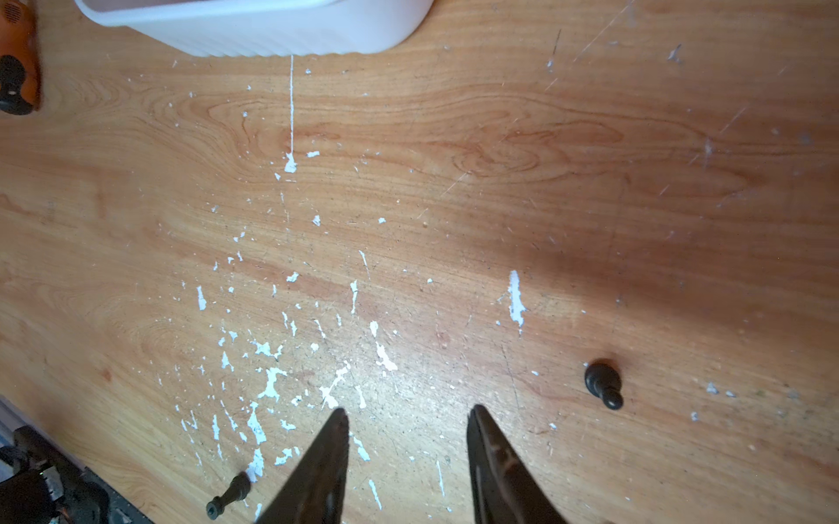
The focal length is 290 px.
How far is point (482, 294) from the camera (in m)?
0.170
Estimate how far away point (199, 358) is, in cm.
25.9
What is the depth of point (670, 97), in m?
0.135
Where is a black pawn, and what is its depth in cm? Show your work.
Pixel: (601, 375)
Edges: (596, 396), (617, 371)
Size in pixels = √((617 - 596)² + (396 - 371)²) = 33 px
Physical size ≈ 1.6 cm
Depth = focal length · physical size / size in pixels = 290 · 1.6 / 33 = 14.1 cm
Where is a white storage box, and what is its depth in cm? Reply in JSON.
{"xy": [220, 28], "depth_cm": 16.4}
